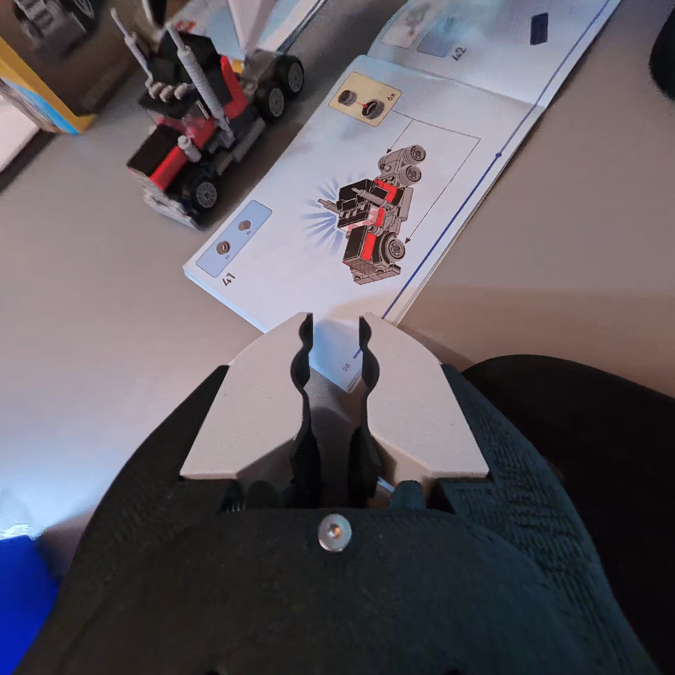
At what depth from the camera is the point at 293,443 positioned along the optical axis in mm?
69

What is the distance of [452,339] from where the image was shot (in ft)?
0.450

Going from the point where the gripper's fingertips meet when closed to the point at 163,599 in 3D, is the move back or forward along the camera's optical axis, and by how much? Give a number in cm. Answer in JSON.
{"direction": "back", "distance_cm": 10.2}

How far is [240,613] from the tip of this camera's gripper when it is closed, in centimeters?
11.5

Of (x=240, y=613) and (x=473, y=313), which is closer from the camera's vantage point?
(x=240, y=613)

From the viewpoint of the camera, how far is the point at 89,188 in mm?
214

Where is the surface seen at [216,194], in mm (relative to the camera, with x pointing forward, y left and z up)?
(183, 78, 93)

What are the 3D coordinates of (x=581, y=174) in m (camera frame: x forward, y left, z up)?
(0.149, -0.128, 0.085)

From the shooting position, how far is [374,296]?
150 millimetres

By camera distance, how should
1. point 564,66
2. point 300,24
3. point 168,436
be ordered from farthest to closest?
point 300,24 → point 564,66 → point 168,436

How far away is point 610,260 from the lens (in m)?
0.134

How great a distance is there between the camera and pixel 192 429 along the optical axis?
0.239 feet

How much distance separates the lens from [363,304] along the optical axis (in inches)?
5.91

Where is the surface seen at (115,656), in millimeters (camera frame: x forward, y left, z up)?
(37, 29, -42)

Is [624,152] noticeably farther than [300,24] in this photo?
No

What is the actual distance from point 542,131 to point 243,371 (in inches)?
8.11

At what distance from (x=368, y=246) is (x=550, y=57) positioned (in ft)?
0.539

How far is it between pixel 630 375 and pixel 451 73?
20.3cm

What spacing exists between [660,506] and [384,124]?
8.81 inches

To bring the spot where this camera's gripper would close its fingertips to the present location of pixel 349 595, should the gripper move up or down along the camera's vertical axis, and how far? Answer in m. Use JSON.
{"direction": "down", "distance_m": 0.048}

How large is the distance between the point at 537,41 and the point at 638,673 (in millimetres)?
283

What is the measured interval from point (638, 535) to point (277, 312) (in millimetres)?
165

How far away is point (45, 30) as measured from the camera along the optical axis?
19.5 centimetres

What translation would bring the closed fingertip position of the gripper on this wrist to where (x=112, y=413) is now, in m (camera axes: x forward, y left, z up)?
(0.015, 0.126, -0.052)

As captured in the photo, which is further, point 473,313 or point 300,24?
point 300,24

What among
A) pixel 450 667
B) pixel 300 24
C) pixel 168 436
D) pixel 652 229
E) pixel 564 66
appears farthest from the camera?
pixel 300 24

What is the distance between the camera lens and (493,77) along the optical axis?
176mm
